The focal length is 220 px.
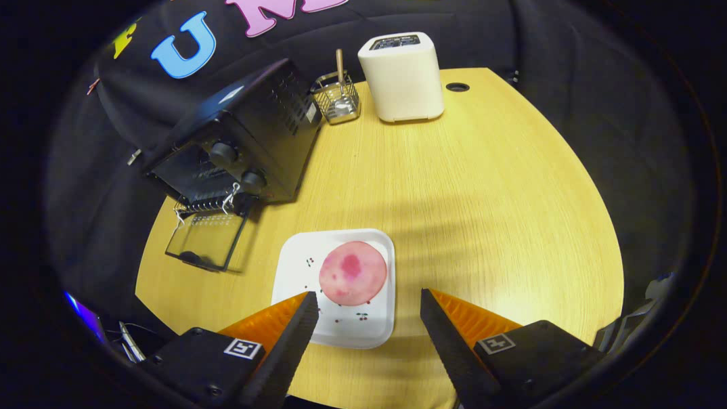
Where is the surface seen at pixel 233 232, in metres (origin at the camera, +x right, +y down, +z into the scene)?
(-0.242, 0.060, 0.358)

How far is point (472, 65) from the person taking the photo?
571 mm

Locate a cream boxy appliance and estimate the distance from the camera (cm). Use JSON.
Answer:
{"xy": [402, 80], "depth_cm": 28.8}

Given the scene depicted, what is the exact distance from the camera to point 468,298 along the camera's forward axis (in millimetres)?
188

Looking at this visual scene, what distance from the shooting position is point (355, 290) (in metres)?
0.23

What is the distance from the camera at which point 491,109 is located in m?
0.32

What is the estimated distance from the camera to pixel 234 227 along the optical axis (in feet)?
1.20

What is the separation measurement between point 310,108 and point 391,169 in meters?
0.23

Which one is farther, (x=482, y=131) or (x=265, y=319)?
(x=482, y=131)

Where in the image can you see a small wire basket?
(332,95)

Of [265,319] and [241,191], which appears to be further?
[241,191]

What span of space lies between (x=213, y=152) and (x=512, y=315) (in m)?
0.39

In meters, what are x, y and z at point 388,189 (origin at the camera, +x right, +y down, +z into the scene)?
(0.034, -0.024, 0.299)

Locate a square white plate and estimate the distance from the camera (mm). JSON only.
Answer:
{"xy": [296, 275], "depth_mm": 270}

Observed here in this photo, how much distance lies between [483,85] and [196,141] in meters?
0.55

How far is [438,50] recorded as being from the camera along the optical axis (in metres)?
0.53

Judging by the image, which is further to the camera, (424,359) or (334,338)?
(334,338)

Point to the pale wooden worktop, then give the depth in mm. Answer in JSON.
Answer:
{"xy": [472, 175], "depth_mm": 265}

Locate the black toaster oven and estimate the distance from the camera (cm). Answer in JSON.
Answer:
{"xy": [250, 134], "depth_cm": 24.1}

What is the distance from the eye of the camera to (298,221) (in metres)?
0.32

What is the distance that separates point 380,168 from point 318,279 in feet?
0.65

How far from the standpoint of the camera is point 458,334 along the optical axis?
0.08 meters
